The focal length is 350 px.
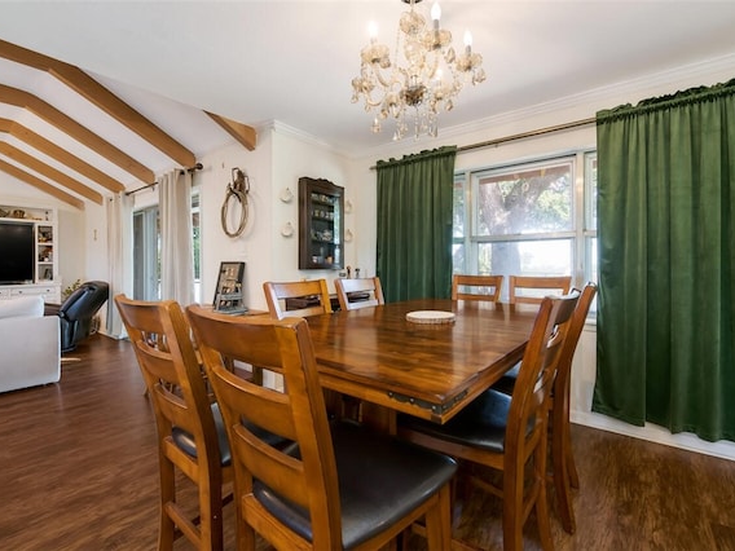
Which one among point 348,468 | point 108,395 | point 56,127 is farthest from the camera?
point 56,127

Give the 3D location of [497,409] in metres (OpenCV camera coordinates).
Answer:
(0.50, 0.51, 1.32)

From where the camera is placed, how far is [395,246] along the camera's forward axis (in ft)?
11.4

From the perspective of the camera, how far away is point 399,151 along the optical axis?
3586mm

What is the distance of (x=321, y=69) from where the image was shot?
229 centimetres

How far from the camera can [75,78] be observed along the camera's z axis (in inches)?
121

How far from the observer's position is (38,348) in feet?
10.7

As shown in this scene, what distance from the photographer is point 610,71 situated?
2.24m

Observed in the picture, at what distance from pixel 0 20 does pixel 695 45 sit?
3.79 metres

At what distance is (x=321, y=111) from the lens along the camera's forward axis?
2.93 metres

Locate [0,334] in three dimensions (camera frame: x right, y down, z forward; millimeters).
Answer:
(-3087, 496, 3066)

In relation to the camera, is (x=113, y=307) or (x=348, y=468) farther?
(x=113, y=307)

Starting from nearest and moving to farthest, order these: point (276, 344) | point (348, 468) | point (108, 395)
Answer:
1. point (276, 344)
2. point (348, 468)
3. point (108, 395)

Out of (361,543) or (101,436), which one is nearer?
(361,543)

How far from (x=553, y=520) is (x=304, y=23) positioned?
2.69 meters

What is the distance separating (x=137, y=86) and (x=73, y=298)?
11.2 ft

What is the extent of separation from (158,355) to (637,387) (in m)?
2.68

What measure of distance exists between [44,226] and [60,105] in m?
3.65

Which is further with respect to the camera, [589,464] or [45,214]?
[45,214]

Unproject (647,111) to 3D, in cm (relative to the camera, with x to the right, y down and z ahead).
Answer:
(182, -106, 221)

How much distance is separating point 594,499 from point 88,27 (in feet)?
11.6

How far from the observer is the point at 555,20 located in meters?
1.78

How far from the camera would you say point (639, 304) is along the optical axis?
7.23 ft
